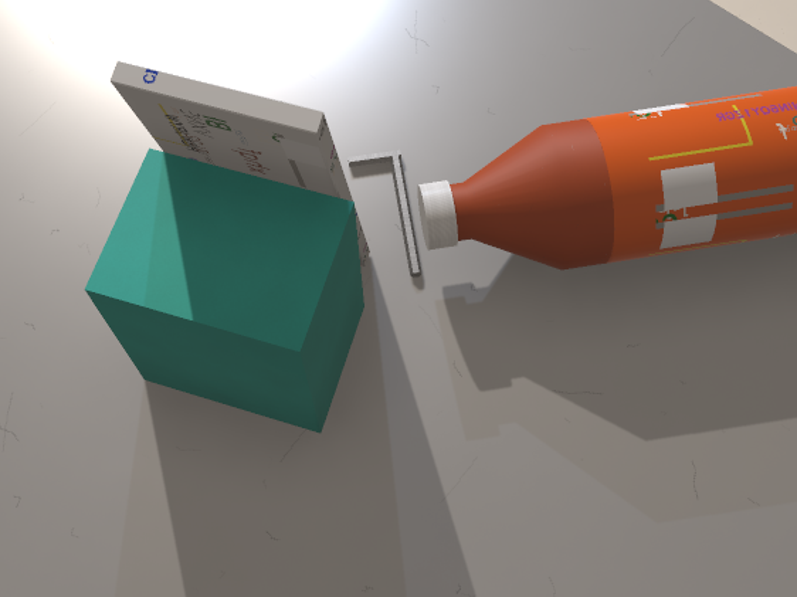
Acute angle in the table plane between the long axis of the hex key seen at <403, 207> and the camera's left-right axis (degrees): 81
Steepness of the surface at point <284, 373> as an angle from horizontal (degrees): 90
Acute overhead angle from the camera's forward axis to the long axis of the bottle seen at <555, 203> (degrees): 82
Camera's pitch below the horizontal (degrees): 67
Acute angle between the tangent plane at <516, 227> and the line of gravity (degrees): 30
